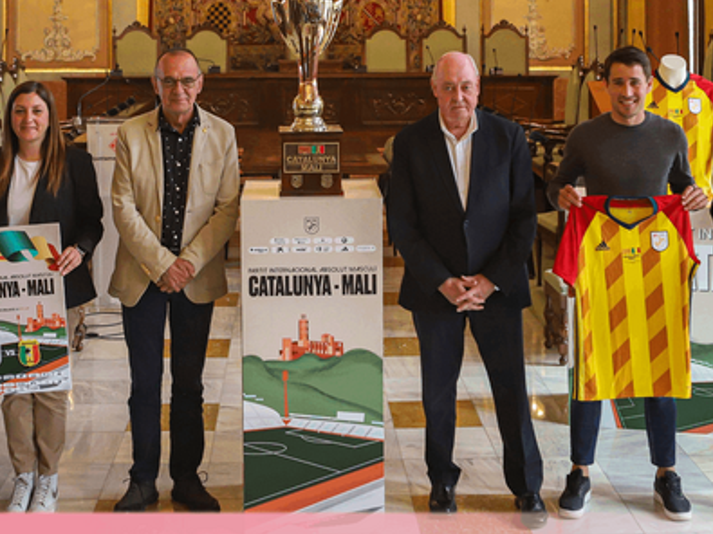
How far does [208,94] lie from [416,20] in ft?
13.3

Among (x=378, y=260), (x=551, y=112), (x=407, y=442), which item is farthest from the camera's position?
(x=551, y=112)

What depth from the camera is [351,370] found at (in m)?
3.37

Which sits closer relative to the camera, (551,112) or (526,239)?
(526,239)

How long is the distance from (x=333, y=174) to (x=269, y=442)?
81 centimetres

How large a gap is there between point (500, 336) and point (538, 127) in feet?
17.2

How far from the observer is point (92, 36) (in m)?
13.1

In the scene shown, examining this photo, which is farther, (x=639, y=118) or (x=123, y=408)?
(x=123, y=408)

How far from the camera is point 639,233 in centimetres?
352

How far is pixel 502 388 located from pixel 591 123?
0.86 meters

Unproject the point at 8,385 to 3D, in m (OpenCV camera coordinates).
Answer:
(-1.03, 0.35, 3.36)

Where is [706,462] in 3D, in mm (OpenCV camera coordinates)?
(1181, 661, 3974)

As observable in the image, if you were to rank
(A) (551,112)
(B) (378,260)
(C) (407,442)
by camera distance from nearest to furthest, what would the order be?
(B) (378,260) → (C) (407,442) → (A) (551,112)

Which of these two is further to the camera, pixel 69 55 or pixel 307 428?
pixel 69 55

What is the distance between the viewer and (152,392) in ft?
11.4

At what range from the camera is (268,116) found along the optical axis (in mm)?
10286

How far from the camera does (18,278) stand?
3363 mm

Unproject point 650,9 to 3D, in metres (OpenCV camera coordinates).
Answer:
(3.14, -2.75, 12.43)

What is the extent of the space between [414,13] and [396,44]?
1.56m

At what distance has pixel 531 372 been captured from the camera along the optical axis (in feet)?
16.9

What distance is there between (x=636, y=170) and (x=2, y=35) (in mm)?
10926

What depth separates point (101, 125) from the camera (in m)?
5.88

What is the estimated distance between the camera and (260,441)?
3.38m
